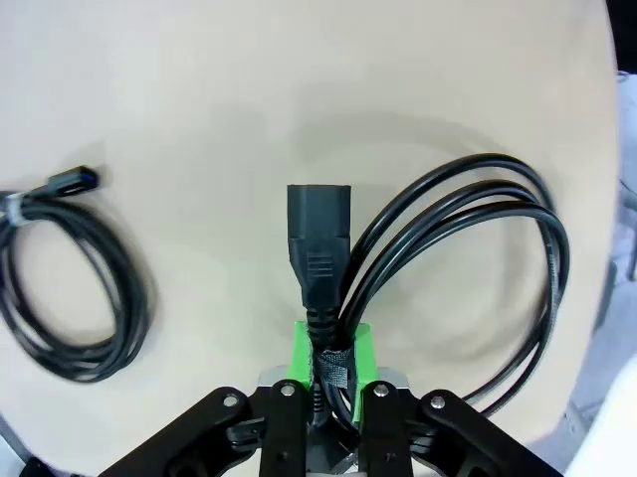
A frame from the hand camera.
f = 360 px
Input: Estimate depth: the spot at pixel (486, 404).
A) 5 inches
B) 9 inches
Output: B)
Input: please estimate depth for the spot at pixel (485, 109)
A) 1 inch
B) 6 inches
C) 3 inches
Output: B)
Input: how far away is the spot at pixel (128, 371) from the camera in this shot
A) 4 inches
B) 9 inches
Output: B)
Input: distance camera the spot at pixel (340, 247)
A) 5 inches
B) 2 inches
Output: A)
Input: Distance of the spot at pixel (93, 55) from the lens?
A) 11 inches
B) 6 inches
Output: B)
